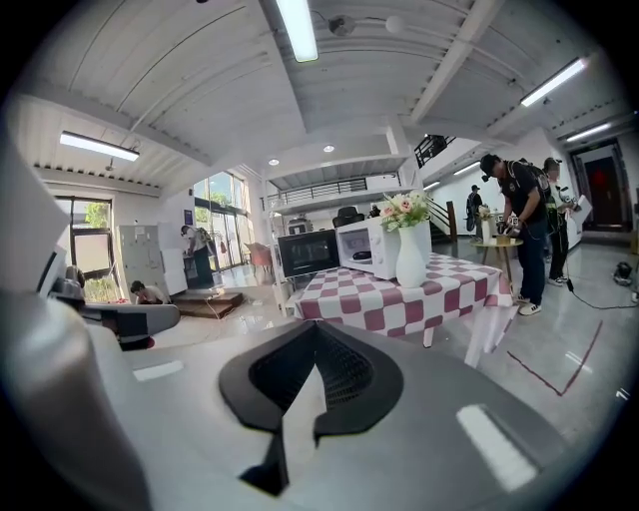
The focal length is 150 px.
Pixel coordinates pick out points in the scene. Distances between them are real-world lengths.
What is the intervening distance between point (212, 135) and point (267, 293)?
2916mm

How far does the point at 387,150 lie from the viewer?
389.4 cm

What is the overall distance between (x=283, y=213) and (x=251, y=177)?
18.392ft

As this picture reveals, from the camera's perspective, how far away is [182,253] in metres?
2.979

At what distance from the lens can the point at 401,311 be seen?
43.8 centimetres

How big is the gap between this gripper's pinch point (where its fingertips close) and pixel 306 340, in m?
0.016

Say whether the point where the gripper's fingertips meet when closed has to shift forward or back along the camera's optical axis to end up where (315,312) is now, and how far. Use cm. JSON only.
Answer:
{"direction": "forward", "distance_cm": 39.2}

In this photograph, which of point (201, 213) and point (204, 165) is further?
point (201, 213)

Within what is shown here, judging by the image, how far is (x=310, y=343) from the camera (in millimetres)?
96

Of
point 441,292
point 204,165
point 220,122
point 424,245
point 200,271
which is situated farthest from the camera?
point 200,271

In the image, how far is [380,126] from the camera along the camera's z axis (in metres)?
2.001

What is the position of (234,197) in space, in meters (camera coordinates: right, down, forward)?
(-3.420, -2.130, 5.527)

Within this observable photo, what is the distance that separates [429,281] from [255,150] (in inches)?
119.87

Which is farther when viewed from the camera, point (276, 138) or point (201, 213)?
point (201, 213)

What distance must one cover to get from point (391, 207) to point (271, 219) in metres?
1.648

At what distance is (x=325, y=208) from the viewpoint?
2258 mm

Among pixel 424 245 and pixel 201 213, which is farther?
pixel 201 213

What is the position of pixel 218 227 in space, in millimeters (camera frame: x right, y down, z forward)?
(-3434, -761, 4619)

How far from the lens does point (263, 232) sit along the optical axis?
6.426 meters

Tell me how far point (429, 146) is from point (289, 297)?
618.3 centimetres

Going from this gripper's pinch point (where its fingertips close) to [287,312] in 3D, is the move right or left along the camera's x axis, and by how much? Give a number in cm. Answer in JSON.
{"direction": "left", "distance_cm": 41.8}

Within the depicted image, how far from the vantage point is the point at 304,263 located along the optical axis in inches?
34.71

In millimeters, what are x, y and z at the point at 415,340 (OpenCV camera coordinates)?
(856, 803, 1058)

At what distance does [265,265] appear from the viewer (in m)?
3.829

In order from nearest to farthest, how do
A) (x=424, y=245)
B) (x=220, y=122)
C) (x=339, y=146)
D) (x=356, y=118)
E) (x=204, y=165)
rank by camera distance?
(x=424, y=245) → (x=220, y=122) → (x=356, y=118) → (x=204, y=165) → (x=339, y=146)

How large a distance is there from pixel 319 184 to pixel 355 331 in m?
2.510

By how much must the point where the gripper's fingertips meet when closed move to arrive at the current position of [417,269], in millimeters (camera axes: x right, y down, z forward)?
(332, 15, 328)
